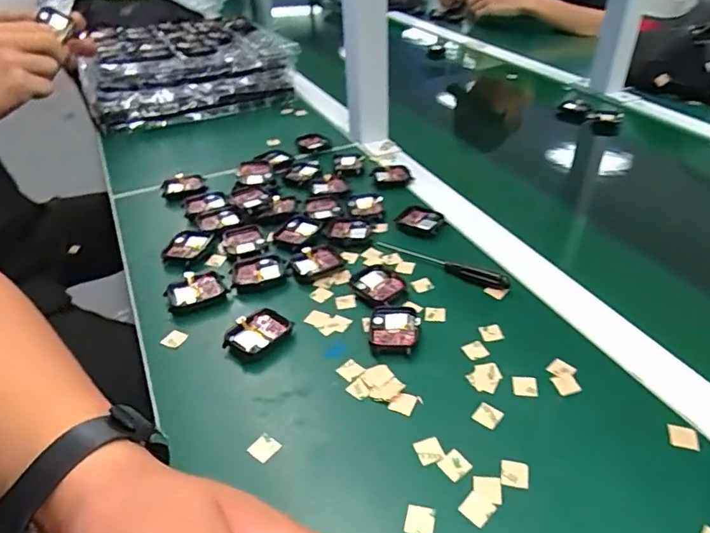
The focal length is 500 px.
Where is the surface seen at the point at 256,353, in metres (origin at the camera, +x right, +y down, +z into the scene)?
(-0.070, 0.063, 0.371)

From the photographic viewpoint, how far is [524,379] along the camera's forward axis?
0.34 metres

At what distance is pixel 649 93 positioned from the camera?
0.80 meters

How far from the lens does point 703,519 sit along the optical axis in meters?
0.26

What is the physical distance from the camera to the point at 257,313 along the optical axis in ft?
1.32

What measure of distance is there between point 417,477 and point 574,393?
124mm

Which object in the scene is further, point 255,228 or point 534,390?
point 255,228

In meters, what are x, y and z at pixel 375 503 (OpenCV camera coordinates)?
(0.012, 0.133, 0.281)

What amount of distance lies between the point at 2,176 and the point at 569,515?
34.70 inches

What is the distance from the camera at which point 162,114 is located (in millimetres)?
762

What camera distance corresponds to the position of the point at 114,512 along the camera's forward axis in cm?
20.4

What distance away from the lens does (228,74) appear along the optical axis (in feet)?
2.51

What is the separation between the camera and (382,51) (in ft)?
1.99

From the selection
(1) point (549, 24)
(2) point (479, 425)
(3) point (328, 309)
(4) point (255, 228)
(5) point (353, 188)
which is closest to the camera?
(2) point (479, 425)

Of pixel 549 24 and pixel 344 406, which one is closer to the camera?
pixel 344 406

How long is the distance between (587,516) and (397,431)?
118 mm

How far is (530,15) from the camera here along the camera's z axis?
1182 millimetres

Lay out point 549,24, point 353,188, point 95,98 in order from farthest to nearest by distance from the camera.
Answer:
point 549,24 > point 95,98 > point 353,188

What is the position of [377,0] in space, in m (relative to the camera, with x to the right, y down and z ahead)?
(0.027, -0.303, 0.578)

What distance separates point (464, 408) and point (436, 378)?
0.03 metres

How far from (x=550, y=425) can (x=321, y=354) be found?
166 millimetres

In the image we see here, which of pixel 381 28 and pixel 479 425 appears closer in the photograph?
pixel 479 425

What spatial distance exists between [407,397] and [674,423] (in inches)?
6.81
